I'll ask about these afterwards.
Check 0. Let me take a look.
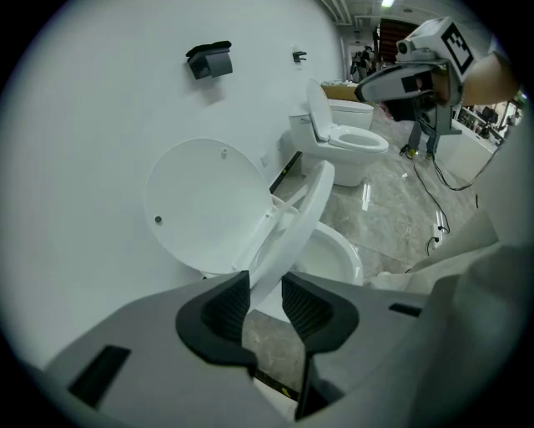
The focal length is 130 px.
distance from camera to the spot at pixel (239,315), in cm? 7.5 cm
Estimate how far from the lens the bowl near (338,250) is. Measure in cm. 41.5 cm
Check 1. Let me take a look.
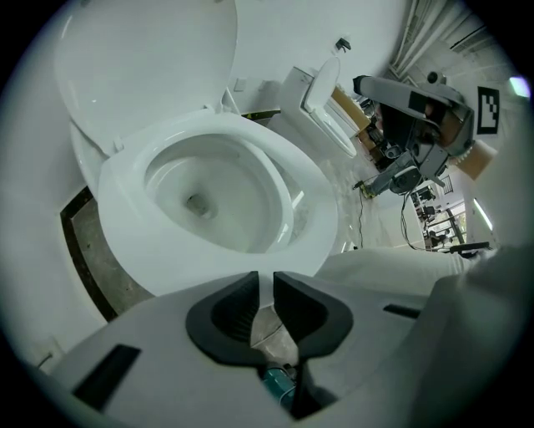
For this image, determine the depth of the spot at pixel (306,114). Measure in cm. 70.6 cm
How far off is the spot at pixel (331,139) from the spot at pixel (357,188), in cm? 133.2 cm
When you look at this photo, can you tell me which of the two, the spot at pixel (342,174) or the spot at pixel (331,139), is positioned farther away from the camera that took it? the spot at pixel (342,174)
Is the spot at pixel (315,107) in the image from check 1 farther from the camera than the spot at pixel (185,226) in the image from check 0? yes
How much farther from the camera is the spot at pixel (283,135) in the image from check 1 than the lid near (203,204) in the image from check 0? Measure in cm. 63.5 cm
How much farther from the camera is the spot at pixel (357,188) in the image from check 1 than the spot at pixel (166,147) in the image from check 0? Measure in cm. 122.3 cm
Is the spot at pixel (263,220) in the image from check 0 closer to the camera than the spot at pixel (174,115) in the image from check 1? no
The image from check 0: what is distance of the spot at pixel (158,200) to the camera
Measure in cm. 23.9 cm
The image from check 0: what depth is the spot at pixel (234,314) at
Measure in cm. 7.1 cm
